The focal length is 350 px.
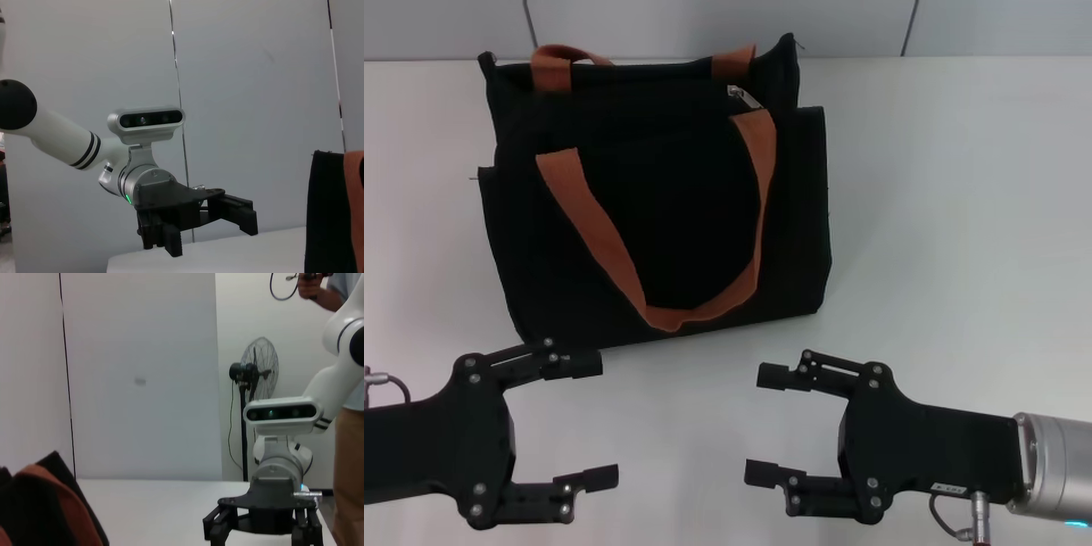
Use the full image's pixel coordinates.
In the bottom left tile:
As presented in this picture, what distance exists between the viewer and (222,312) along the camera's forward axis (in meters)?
2.436

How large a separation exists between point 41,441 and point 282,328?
2033 mm

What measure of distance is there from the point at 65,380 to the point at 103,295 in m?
0.231

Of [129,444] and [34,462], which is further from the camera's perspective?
[129,444]

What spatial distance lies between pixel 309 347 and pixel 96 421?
76.90 inches

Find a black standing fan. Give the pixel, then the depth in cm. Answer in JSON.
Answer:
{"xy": [257, 370], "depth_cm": 238.6}

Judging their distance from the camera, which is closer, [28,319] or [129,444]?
[28,319]

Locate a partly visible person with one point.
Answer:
(347,443)

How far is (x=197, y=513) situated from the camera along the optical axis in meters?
0.694

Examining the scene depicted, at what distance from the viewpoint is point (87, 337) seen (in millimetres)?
870

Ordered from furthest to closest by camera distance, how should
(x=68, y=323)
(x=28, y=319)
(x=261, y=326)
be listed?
(x=261, y=326) → (x=68, y=323) → (x=28, y=319)

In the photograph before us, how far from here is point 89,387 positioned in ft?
2.917

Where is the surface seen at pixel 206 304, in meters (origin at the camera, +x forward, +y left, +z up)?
(0.816, -0.066, 0.251)

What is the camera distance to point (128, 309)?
84.3 centimetres

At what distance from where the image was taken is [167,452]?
88.5 cm

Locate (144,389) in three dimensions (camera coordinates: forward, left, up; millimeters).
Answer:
(867, 84, 55)

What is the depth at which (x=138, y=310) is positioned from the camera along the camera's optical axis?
84.0 cm

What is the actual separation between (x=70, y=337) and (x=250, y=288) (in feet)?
6.009

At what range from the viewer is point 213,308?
2.690 feet
